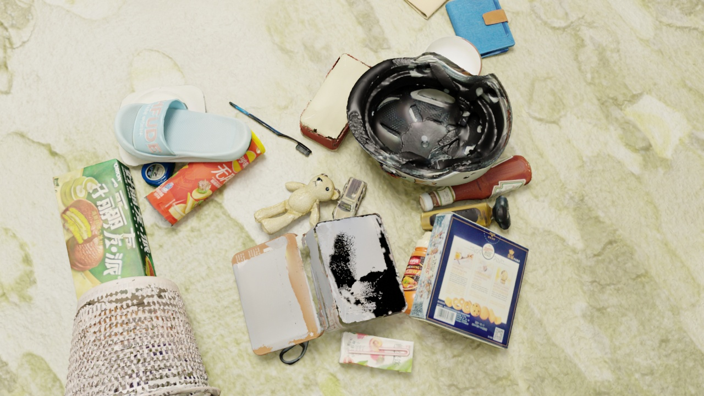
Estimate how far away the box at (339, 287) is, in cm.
83.5
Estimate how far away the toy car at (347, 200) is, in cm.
91.5
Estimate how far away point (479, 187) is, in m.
0.891
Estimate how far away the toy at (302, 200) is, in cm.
89.5
